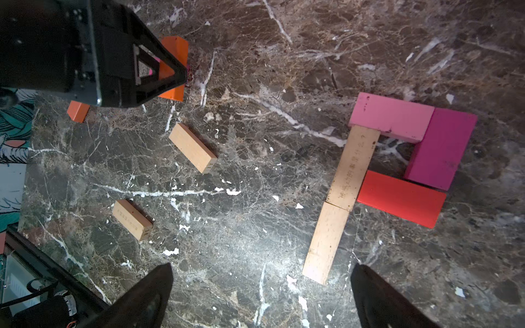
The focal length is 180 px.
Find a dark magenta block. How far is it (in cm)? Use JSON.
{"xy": [441, 148], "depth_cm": 15.2}
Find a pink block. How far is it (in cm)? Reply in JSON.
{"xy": [390, 116], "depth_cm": 16.6}
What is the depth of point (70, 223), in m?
0.369
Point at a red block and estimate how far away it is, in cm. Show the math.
Position in the image: (400, 198)
Edges: (395, 215), (407, 181)
Span in pixels = √((407 − 395)² + (215 − 181)²) = 36 px
Actual span ≈ 3.0 cm
Distance = focal length × actual span ÷ span in pixels = 180 × 3.0 ÷ 36 = 15.0 cm
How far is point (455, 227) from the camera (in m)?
0.160
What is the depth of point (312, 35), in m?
0.206
